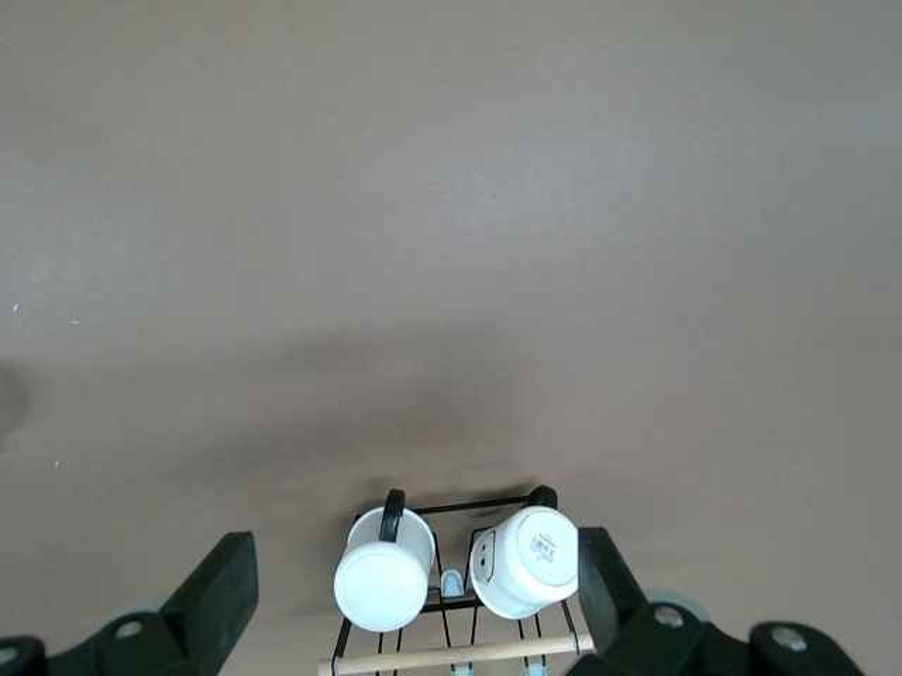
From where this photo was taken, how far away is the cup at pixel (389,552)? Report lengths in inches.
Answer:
19.6 in
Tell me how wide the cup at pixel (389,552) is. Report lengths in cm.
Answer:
7.8 cm
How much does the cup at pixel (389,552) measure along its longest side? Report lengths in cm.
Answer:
11.4 cm
